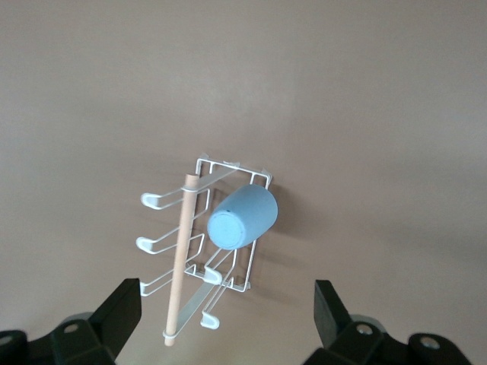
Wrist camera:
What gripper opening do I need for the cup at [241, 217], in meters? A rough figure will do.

0.07 m

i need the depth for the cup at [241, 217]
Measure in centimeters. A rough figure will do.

Looks like 36 cm.

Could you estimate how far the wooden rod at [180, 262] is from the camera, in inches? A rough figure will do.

Maybe 15 in.

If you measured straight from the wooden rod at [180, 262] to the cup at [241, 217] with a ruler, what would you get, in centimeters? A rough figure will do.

10 cm

